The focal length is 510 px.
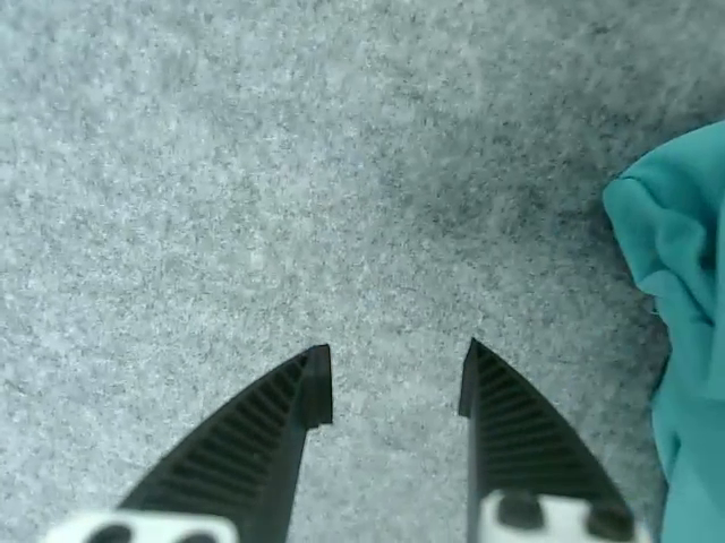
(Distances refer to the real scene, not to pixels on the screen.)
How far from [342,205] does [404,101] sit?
0.04 m

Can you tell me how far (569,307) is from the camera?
0.19m

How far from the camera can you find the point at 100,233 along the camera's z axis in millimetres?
189

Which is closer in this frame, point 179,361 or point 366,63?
point 366,63

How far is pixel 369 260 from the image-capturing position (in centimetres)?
18.7

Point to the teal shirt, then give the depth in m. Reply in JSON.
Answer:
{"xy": [680, 284], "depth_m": 0.165}

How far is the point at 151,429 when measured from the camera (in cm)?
20.7

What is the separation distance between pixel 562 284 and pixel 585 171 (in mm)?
40

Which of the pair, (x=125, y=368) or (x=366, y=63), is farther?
(x=125, y=368)

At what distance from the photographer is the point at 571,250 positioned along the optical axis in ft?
0.60

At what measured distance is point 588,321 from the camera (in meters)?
0.19

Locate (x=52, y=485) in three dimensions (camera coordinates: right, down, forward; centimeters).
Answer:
(-12.9, 9.0, 21.5)

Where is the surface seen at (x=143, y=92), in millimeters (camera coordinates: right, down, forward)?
(-75, -63, 178)

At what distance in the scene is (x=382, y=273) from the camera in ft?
0.62

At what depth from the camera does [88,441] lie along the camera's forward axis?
8.23 inches

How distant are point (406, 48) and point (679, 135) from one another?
9.6 centimetres

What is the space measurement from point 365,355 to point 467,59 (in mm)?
111
